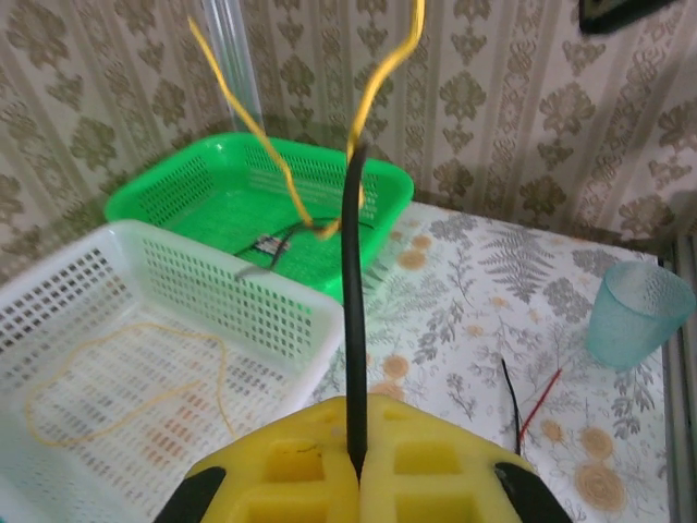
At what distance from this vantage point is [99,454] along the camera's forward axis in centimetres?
40.4

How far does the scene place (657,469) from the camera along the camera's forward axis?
372 millimetres

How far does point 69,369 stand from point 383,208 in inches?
17.30

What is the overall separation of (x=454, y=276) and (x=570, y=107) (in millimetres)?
270

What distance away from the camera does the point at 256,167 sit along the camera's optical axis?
703mm

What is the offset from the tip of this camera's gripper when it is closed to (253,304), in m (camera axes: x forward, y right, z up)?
(0.361, -0.108, -0.011)

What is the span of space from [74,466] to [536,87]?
681mm

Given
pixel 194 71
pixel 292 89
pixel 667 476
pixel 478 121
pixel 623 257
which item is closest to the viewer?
pixel 667 476

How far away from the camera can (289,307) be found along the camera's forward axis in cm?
42.7

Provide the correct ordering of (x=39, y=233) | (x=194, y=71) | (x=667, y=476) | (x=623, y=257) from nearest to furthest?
(x=667, y=476) → (x=39, y=233) → (x=623, y=257) → (x=194, y=71)

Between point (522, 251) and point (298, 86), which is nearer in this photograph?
point (522, 251)

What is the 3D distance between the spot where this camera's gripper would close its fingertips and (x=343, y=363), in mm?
388

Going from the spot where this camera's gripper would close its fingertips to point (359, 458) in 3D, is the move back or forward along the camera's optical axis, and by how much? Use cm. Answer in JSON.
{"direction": "back", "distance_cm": 2.7}

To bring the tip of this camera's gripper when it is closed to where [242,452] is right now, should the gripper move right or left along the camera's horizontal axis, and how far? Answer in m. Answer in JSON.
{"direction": "left", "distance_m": 0.020}

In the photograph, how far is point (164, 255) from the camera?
497mm

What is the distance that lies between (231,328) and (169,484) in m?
0.169

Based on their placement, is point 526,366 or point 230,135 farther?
point 230,135

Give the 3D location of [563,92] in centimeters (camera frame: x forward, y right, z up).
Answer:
(54.8, 27.5, 22.2)

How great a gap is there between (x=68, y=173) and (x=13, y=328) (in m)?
0.210

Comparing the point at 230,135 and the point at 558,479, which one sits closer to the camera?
the point at 558,479

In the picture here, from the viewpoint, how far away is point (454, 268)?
575 millimetres

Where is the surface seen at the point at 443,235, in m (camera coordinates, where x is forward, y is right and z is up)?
(0.627, 0.135, 0.039)

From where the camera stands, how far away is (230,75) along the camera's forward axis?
0.740 meters

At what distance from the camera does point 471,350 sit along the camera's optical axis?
477mm

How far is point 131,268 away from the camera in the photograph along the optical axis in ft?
1.741

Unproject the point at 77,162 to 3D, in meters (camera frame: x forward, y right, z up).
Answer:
(0.553, -0.361, 0.131)

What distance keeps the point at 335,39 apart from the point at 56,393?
0.596 m
